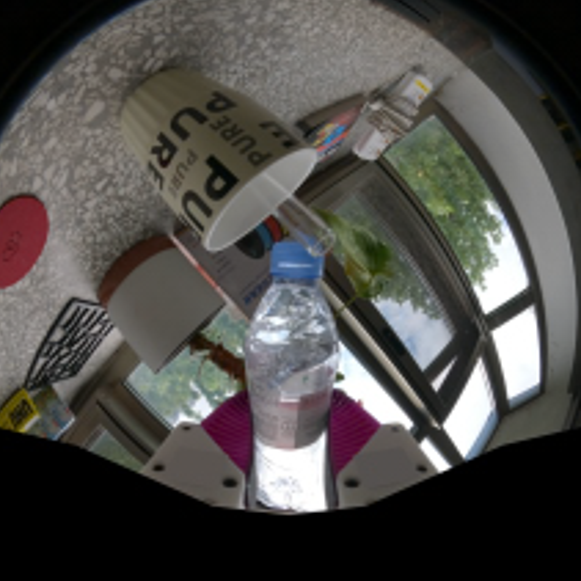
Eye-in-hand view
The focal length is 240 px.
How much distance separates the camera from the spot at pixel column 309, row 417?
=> approx. 10.6 centimeters
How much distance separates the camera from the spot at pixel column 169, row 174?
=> approx. 10.0 centimeters
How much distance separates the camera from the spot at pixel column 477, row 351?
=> approx. 90.4 centimeters
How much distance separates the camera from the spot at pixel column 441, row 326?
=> approx. 94.4 centimeters
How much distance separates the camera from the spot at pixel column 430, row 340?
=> approx. 91.6 centimeters
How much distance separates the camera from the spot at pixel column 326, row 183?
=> approx. 75.7 centimeters
